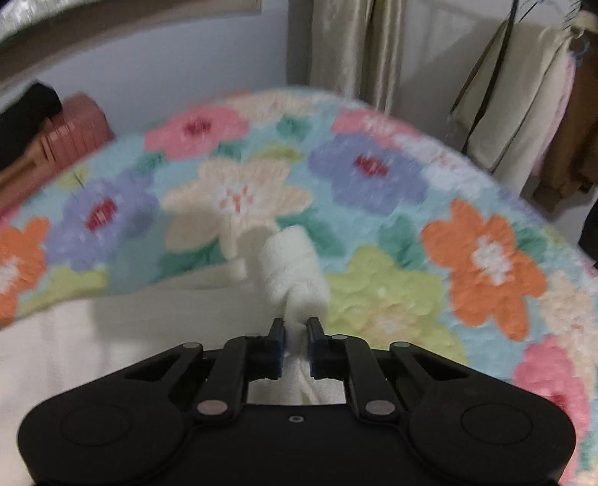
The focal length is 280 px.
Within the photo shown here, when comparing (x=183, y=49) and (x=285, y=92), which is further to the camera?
(x=183, y=49)

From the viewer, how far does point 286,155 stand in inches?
13.82

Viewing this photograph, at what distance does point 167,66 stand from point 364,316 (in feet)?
2.674

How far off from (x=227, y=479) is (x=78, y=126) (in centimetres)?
54.0

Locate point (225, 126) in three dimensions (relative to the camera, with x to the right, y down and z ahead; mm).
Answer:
(-110, -177, 398)

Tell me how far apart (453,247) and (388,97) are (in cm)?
81.0

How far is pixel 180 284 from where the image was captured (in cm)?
21.7

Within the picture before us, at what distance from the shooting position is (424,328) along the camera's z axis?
21.6cm

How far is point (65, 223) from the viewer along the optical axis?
26.4 cm

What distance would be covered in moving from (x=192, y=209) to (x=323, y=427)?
0.890 ft

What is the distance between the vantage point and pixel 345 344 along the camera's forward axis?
93 millimetres

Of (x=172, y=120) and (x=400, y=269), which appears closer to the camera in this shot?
(x=400, y=269)

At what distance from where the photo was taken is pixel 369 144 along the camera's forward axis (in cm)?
38.7

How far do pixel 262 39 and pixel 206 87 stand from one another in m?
0.268

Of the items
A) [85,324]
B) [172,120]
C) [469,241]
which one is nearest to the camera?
[85,324]

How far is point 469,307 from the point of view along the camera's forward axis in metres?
0.231

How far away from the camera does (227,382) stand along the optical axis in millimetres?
63

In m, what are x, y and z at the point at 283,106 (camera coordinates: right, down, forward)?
(-0.025, -0.234, 0.450)

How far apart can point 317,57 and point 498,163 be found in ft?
1.887

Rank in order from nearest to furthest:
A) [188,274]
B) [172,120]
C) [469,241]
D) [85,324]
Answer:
[85,324] < [188,274] < [469,241] < [172,120]

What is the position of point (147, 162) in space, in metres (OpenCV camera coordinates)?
(-0.203, -0.111, 0.336)

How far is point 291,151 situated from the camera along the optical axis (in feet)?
1.174

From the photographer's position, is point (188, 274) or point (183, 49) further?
point (183, 49)
